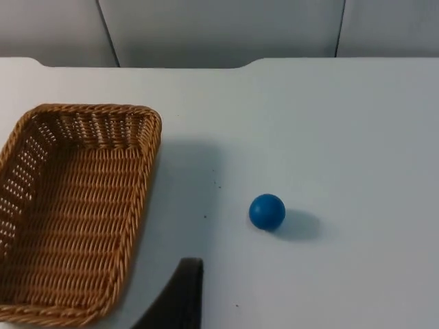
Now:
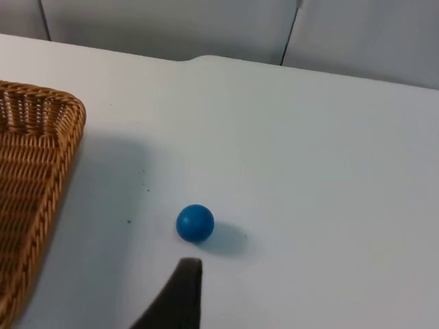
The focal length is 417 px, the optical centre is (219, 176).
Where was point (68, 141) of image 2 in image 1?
[149, 147]
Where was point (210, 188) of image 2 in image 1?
[278, 179]
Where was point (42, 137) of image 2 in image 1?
[128, 149]
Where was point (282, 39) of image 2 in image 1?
[334, 31]
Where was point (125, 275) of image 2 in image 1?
[210, 261]
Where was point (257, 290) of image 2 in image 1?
[333, 268]
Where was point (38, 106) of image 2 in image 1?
[121, 122]
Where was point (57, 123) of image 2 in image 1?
[138, 134]
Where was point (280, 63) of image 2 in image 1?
[334, 55]
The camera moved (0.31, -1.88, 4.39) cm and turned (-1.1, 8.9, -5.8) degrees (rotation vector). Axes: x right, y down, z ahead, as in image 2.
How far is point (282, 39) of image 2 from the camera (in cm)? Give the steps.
Same point in image 1: (334, 31)
Lens distortion: small
Corrected for the turn = (334, 31) rotated by (1.1, -8.9, 5.8) degrees = (281, 36)
Disparity in y = 36 - 39 = -3 px, too small to triangulate
Depth by eye ≈ 68.6 cm
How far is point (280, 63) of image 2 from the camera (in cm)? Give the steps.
Same point in image 1: (334, 55)
Lens distortion: small
Corrected for the turn = (334, 55) rotated by (1.1, -8.9, 5.8) degrees = (279, 59)
Disparity in y = 59 - 63 = -4 px, too small to triangulate
Depth by eye ≈ 72.3 cm
